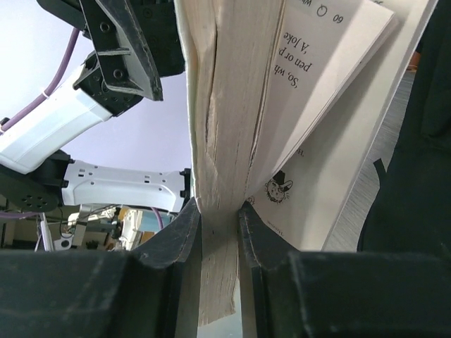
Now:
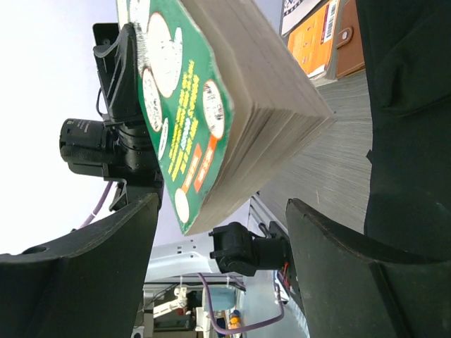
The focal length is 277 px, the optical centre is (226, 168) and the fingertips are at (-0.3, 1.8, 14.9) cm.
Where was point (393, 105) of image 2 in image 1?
[437, 137]
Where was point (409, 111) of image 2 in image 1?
[445, 148]
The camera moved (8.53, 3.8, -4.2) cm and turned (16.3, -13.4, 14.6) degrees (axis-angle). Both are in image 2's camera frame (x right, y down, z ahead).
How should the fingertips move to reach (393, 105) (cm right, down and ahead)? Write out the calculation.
Match in image 1: (437, 137)
Lens distortion: small
Without the rotation = (437, 137) rotated by (-16.3, 13.4, -14.6) degrees = (548, 144)
Disparity in x = 548 - 393 = 155 px
Pixels from centre = 548 - 226 = 322 px
Depth = (focal length × move right - pixels from centre × move ahead) / disparity = (277 × 8.53 - 322 × (-4.2)) / 155 = (2362.81 - (-1352.4)) / 155 = 3715.21 / 155 = 24.0 cm
Right of the camera ≈ 14.7 cm
Down from the camera ≈ -5.5 cm
Offset = (right, down, depth) - fingertips = (14.7, -5.5, 24.0) - (-0.3, 1.8, 14.9) = (15.0, -7.3, 9.1) cm
Between the fingers? no
